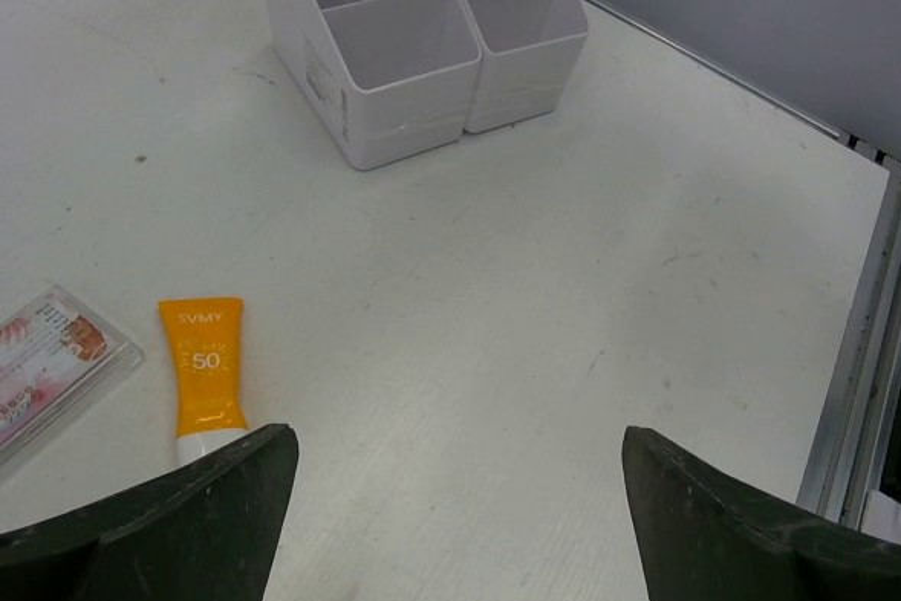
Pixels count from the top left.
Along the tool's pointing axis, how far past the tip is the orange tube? 11.8 centimetres
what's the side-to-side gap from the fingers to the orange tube left 14.1 centimetres
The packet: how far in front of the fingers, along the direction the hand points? 12.0 centimetres
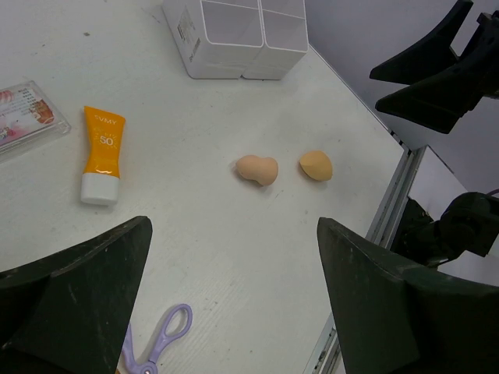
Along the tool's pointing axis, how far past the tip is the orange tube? 14.5 centimetres
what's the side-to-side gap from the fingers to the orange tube left 14.2 centimetres
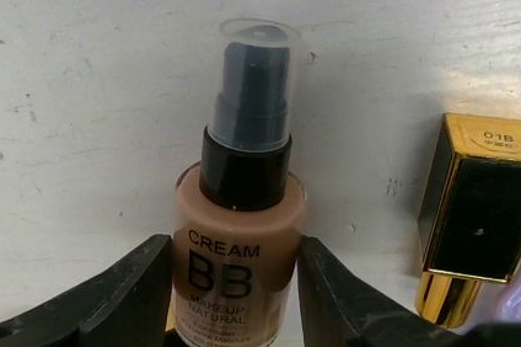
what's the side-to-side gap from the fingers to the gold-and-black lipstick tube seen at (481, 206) right 6.0 centimetres
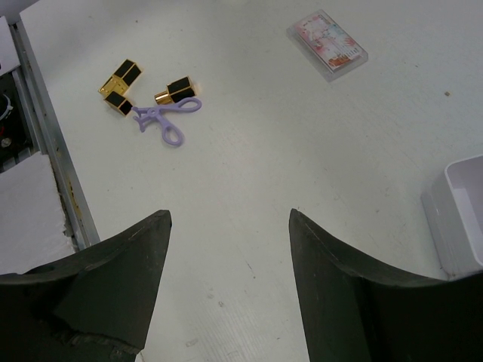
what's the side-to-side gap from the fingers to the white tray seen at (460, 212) right 19.3 centimetres
